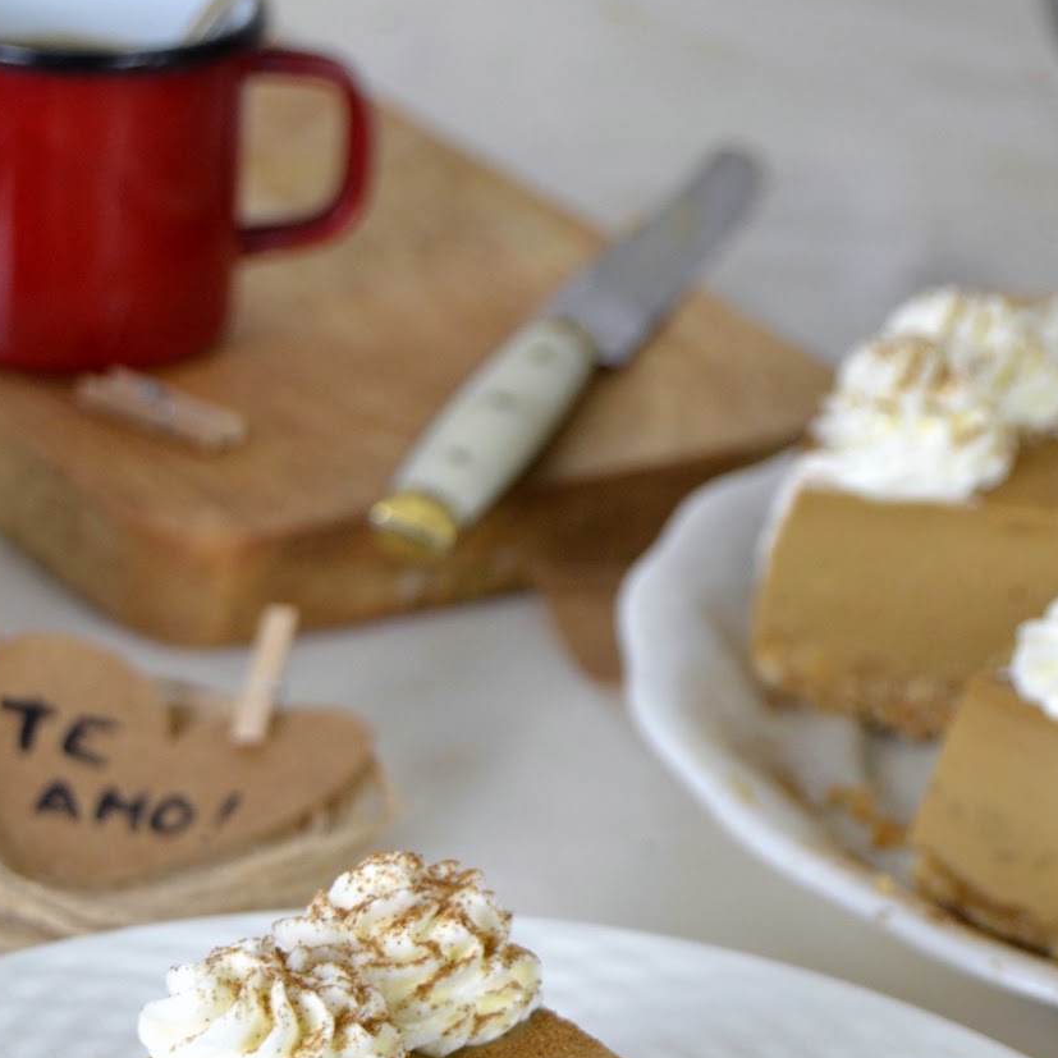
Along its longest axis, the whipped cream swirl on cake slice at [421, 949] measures 0.033 m.
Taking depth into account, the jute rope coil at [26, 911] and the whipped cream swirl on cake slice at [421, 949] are 0.094 m apart.
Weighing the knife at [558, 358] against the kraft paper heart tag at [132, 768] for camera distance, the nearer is the kraft paper heart tag.
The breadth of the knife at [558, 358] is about 0.016 m.
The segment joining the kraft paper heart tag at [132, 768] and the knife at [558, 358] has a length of 0.152 m.
